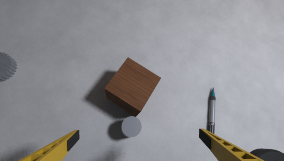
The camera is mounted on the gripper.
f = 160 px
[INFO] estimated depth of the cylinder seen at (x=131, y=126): 214mm
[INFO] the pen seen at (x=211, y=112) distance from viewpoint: 266mm
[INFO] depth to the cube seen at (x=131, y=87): 210mm
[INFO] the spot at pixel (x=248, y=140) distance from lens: 269mm
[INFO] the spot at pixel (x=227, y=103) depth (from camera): 287mm
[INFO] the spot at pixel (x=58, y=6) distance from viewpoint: 300mm
